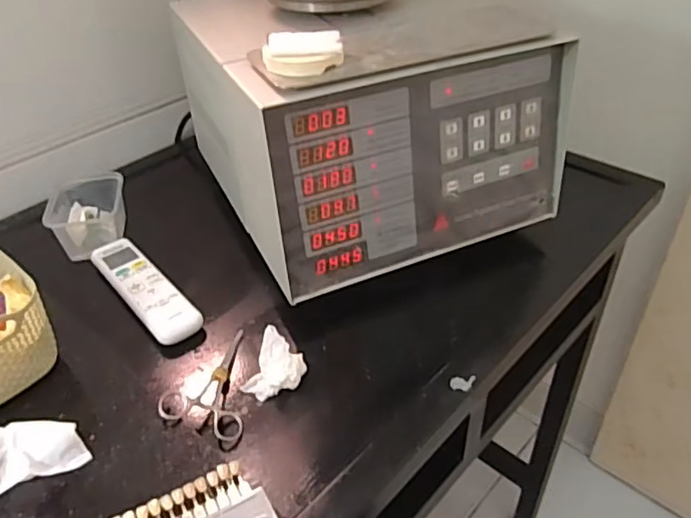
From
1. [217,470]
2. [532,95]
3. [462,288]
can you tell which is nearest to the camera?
[217,470]

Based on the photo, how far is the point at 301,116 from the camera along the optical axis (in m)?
0.490

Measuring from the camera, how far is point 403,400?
49.4cm

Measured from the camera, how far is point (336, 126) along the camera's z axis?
50.7 centimetres

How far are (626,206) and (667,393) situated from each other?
48.7 centimetres

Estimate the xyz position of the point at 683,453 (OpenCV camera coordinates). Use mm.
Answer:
(615, 355, 1060)

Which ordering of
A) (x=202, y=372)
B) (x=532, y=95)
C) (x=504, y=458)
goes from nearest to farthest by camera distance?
(x=202, y=372) < (x=532, y=95) < (x=504, y=458)

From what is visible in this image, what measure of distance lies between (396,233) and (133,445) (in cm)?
30.3

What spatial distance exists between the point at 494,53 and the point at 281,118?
0.694 ft

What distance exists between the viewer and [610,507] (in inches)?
46.91

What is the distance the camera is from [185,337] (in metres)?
0.557

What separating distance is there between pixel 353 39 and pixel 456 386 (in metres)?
0.326

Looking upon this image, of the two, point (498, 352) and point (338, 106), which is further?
point (498, 352)

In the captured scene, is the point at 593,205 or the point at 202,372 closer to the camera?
the point at 202,372

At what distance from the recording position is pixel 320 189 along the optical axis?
0.528m

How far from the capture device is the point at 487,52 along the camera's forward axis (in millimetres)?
536

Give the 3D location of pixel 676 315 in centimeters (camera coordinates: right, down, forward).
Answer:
(54.4, 9.3, 95.6)

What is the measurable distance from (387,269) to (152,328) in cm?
23.6

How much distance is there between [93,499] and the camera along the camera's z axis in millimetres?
417

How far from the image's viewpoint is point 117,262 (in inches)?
25.21

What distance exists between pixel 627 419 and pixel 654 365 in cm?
14.9

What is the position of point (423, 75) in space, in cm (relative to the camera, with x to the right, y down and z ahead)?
(6.9, -16.3, 51.8)

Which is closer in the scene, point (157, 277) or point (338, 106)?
point (338, 106)
